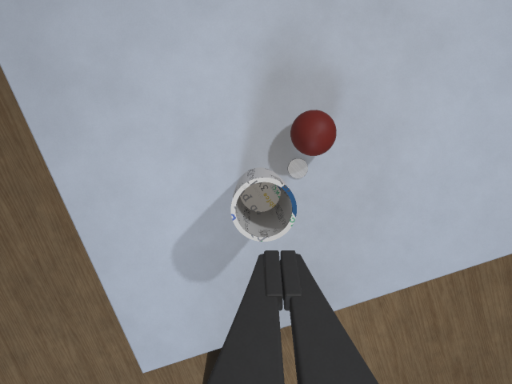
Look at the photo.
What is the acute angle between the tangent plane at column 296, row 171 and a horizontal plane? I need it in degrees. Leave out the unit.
0
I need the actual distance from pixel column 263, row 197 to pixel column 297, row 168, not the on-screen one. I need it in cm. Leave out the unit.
4.2
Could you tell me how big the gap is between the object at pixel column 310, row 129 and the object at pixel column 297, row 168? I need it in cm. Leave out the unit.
1.1
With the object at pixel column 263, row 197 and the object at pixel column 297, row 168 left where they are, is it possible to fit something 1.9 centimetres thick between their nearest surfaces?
No.
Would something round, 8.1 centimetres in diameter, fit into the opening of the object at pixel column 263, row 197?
No.
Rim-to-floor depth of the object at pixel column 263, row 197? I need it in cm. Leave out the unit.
7.0
